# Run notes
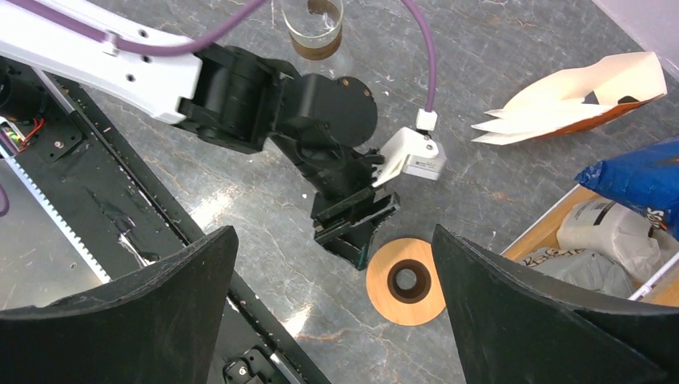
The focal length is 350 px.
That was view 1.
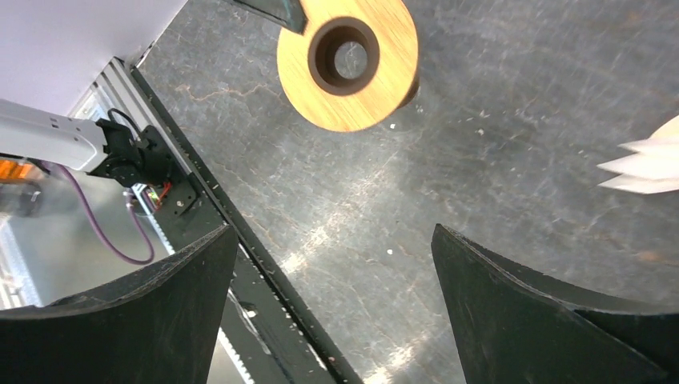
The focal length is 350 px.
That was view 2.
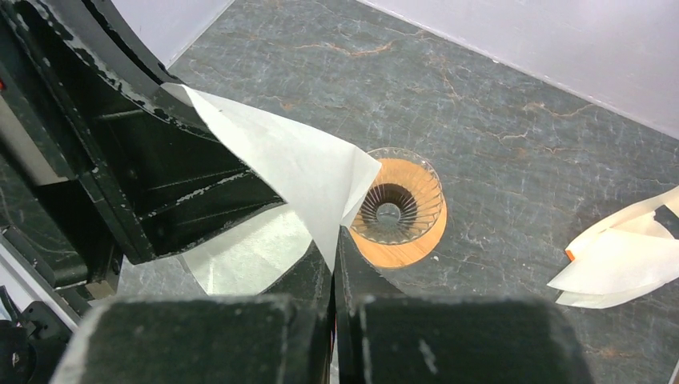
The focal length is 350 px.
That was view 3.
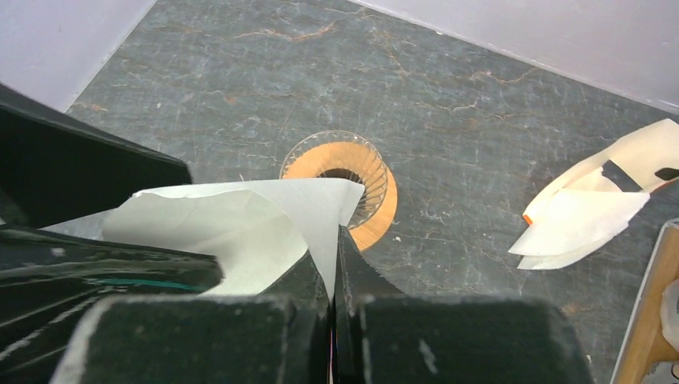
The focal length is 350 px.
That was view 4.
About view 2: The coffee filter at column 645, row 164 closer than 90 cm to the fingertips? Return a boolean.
true

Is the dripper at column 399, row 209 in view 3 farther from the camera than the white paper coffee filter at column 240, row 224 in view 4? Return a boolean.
true

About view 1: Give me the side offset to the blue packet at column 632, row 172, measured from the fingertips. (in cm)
26.9 to the right

